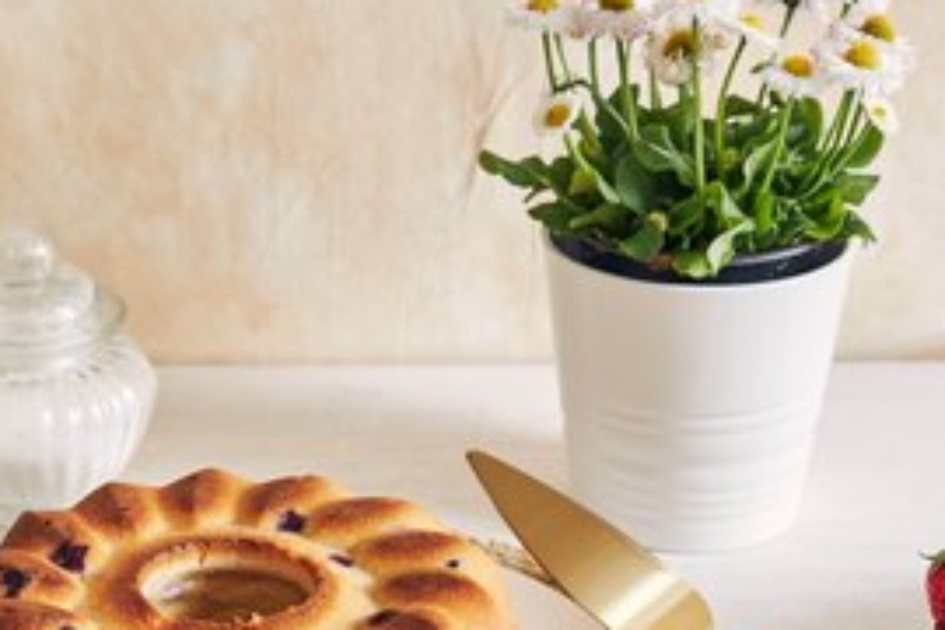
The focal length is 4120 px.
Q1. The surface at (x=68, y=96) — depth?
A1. 1.78 metres

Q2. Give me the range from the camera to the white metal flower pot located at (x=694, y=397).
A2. 1.60 metres

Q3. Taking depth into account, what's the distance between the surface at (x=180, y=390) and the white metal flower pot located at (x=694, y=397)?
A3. 0.29 metres

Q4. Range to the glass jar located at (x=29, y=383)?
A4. 1.63 metres

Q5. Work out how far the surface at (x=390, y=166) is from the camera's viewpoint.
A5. 1.79 metres

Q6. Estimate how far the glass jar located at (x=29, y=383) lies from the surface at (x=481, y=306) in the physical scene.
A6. 0.27 metres

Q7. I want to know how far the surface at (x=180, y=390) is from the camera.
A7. 1.80 metres

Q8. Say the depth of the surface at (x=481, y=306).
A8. 1.82 metres

